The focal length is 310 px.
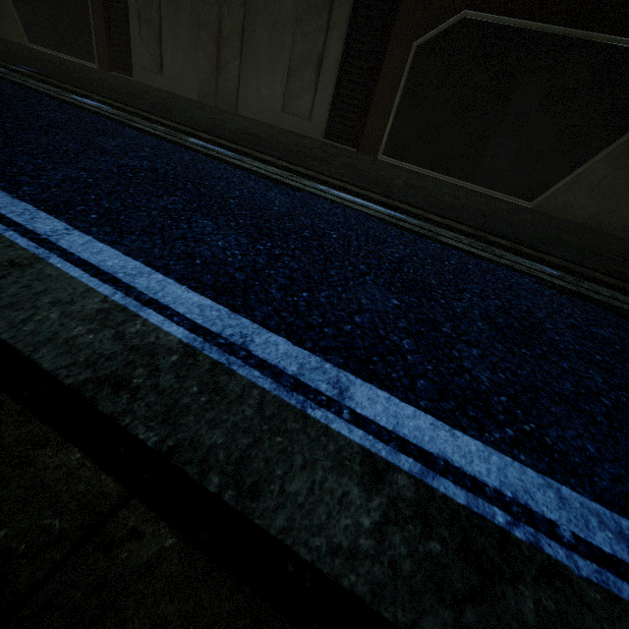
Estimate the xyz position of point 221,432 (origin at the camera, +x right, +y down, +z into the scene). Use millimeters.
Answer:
(-309, 394, 1046)

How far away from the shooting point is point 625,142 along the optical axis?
21.8 ft

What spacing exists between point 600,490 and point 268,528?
127 centimetres

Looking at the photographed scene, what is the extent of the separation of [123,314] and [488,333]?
6.79ft

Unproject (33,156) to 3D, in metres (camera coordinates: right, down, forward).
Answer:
(-2.43, -1.36, 2.72)

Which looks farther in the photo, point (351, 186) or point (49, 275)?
point (351, 186)

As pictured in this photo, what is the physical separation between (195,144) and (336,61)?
19.6 ft

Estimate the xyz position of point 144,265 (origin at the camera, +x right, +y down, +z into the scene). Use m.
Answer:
(-0.94, -0.27, 1.74)

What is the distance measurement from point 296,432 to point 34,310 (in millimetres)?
1188

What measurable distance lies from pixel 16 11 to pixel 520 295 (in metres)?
20.5

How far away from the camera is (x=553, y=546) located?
98 cm

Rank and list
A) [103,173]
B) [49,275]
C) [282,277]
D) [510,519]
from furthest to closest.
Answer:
[103,173], [282,277], [49,275], [510,519]

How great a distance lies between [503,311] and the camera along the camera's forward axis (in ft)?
7.80

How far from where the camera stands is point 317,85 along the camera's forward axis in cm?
876

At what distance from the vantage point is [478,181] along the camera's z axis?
8094mm

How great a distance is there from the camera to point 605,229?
7.35m

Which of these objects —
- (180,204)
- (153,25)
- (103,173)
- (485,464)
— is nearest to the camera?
(485,464)

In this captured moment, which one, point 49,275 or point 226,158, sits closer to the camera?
point 49,275

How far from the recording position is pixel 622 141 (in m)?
6.63

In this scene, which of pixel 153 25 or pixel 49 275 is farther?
pixel 153 25

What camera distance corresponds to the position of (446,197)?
19.8ft

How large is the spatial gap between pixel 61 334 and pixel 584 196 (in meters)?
9.83

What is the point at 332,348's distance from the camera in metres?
1.53
